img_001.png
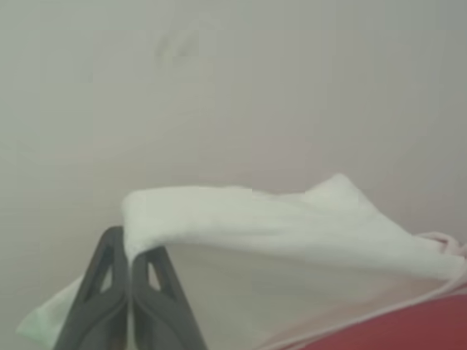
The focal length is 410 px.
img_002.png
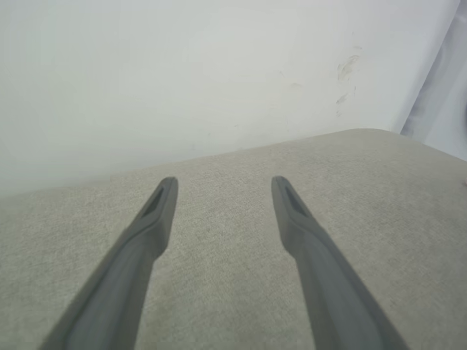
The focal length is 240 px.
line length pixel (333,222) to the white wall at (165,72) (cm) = 37
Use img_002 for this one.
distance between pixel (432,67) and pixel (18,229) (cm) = 118
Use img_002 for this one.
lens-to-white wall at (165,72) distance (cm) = 42
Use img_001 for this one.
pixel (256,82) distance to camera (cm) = 25
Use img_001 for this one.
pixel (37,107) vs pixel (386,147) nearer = pixel (37,107)
